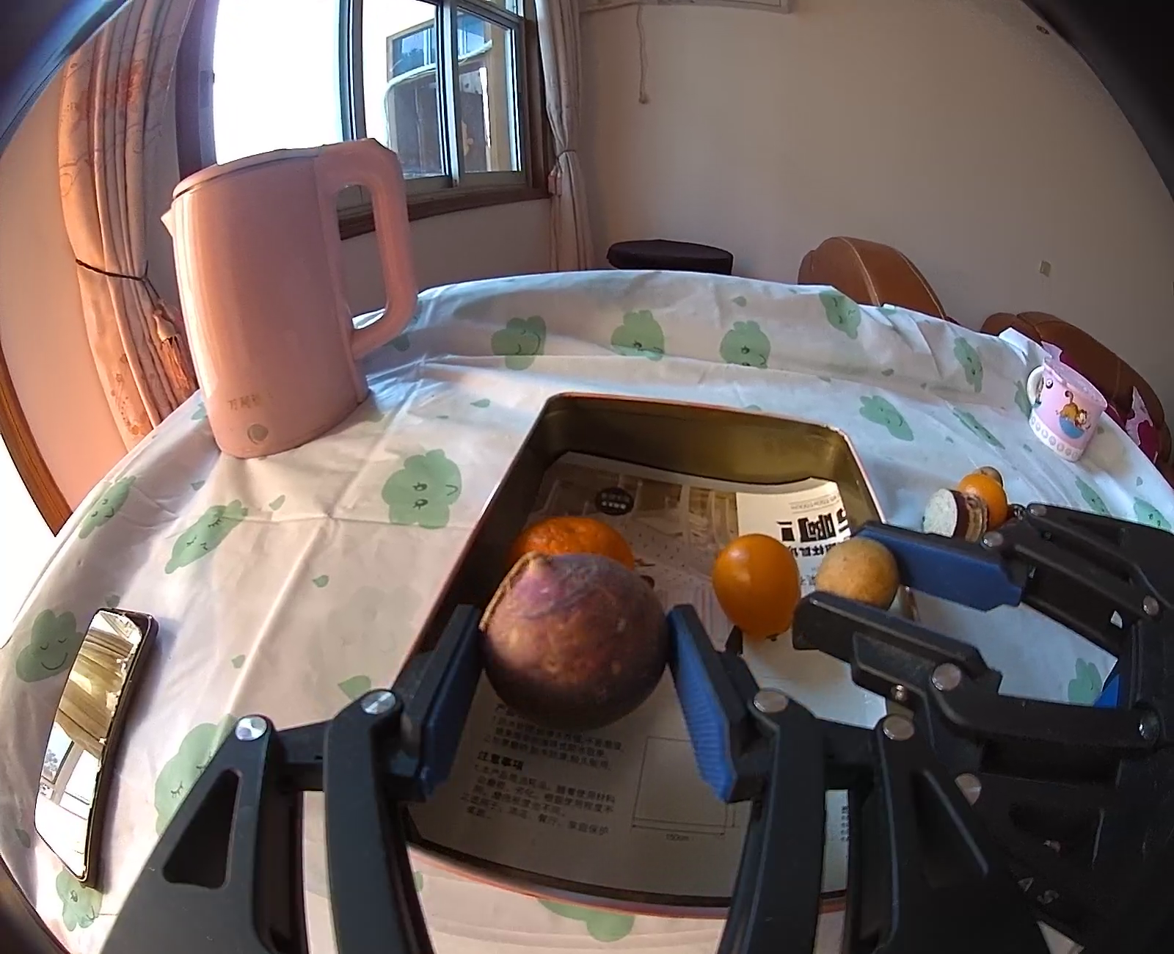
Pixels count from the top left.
Input: Suppose one were moved onto the camera's line of sight to the other, both keeping their distances. Which of the round purple-brown fruit at pixel (575, 643) or the small orange fruit at pixel (756, 583) would do the blocking?
Output: The round purple-brown fruit
Input: Excluding the object nearer the right edge of the view, which one remains, the round purple-brown fruit at pixel (575, 643) or the pink kettle?
Output: The pink kettle
Input: Advising a photographer using on-camera flash on two matching objects: which risks being overexposed, the small orange fruit at pixel (756, 583) or the round purple-brown fruit at pixel (575, 643)?
Output: The round purple-brown fruit
Input: Which side of the image has the pink kettle in it, right or left?
Output: Left
Input: Which way would a fan aimed from the small orange fruit at pixel (756, 583) at the round purple-brown fruit at pixel (575, 643) push the air, right or left as seen by the camera?
Output: Left
